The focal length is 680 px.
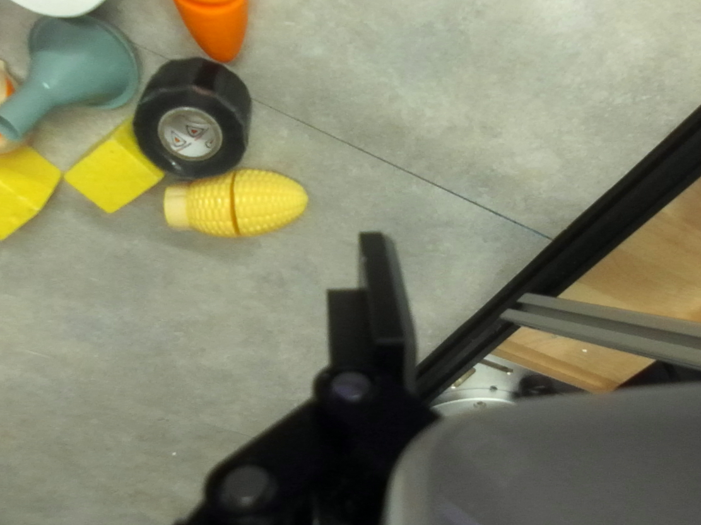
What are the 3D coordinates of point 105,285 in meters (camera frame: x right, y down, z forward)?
(-0.168, 0.016, 0.464)

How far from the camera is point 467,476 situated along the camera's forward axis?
74 mm

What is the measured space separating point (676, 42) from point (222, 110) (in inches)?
8.74

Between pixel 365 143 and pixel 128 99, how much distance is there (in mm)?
127

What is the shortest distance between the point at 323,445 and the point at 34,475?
666mm

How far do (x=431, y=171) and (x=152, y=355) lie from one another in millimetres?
268

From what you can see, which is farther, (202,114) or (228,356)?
(228,356)

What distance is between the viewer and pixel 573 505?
7.0 centimetres

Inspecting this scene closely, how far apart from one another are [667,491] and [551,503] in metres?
0.012

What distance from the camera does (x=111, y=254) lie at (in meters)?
0.442

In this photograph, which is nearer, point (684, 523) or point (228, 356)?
point (684, 523)

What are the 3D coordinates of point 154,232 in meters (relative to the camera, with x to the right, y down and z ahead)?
(-0.124, -0.019, 0.428)

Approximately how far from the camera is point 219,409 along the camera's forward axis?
0.572 meters

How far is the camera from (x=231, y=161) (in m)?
0.349

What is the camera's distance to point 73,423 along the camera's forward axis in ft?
1.947

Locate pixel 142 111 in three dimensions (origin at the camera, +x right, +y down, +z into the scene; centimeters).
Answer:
(-10.1, -7.3, 32.6)

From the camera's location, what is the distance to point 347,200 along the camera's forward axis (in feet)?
1.329

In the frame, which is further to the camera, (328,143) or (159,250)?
(159,250)

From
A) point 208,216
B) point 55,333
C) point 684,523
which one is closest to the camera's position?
point 684,523

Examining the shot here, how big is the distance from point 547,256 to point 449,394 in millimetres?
159

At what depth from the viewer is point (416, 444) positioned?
8.2 centimetres

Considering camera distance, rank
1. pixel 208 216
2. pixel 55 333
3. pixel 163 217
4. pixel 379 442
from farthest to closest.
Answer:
pixel 55 333
pixel 163 217
pixel 208 216
pixel 379 442

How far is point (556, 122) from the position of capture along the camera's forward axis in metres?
0.364
